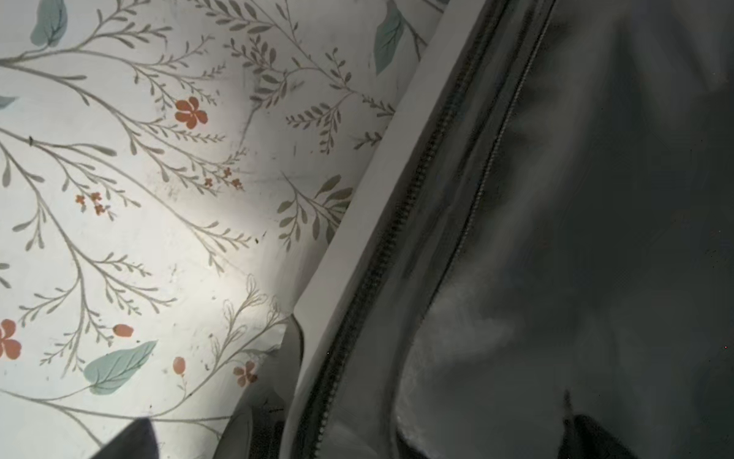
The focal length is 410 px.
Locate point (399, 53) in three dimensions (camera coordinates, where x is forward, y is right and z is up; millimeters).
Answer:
(233, 18, 95)

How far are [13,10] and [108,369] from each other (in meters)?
0.157

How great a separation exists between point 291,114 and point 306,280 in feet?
0.275

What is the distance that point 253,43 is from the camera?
206 millimetres

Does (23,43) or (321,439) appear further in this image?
(23,43)

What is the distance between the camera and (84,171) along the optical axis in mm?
186

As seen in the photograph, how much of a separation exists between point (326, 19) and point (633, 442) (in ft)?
0.794

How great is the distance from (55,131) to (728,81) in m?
0.306

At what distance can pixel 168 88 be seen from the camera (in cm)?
19.5

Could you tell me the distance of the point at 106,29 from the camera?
0.604 feet

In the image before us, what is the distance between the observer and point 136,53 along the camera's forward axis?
189 mm

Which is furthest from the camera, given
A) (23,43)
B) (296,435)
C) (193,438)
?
(193,438)

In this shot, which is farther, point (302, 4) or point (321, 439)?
point (302, 4)

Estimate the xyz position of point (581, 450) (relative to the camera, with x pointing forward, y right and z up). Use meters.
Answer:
(0.090, 0.045, -0.043)

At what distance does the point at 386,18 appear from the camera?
22.8 cm

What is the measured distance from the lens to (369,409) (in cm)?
13.2

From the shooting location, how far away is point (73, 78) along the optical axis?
0.181m

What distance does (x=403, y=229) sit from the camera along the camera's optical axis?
133 millimetres

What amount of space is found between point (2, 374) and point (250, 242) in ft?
0.389

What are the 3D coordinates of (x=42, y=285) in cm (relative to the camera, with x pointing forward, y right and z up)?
(18.5, -14.7, -2.3)

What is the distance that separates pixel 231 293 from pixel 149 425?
0.394ft

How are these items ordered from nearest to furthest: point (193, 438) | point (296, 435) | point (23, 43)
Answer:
point (296, 435)
point (23, 43)
point (193, 438)
